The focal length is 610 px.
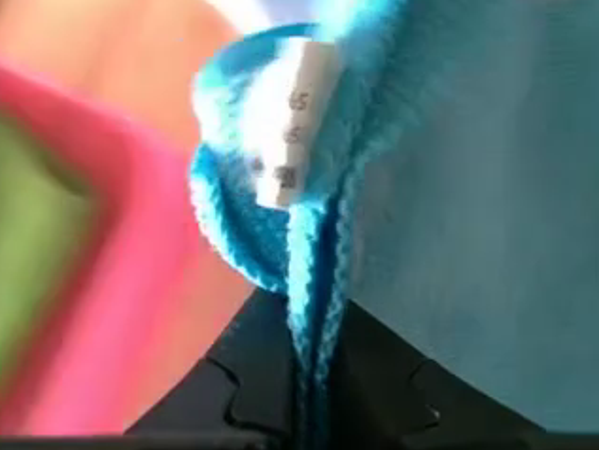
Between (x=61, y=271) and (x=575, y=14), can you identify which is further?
(x=61, y=271)

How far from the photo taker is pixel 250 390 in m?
0.067

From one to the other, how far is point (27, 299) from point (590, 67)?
0.225 metres

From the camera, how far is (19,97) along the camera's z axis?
0.259 metres

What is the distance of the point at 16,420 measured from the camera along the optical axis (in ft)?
0.844

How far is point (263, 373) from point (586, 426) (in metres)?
0.161

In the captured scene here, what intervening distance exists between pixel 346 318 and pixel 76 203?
0.184 metres

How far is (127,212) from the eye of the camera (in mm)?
251

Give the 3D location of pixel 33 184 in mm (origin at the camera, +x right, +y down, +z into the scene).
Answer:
(-110, -17, 243)

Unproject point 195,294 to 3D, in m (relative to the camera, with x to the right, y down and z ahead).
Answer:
(-0.042, 0.027, 0.242)

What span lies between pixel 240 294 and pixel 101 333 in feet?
0.217

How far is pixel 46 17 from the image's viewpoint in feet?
0.882

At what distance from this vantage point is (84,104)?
0.258 m

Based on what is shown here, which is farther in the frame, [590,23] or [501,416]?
[590,23]

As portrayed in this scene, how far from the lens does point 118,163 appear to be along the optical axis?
254mm

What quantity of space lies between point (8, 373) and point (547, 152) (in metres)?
0.227

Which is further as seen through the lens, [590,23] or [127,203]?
[127,203]

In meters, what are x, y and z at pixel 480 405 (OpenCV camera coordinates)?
(0.019, 0.019, 0.066)

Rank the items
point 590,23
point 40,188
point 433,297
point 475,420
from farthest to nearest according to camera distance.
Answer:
point 40,188
point 590,23
point 433,297
point 475,420

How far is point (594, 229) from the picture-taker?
0.200 m

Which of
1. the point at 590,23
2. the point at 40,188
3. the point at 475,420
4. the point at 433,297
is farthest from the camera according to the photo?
the point at 40,188

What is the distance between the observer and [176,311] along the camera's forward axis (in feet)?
0.800

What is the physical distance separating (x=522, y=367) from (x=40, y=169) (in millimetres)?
194
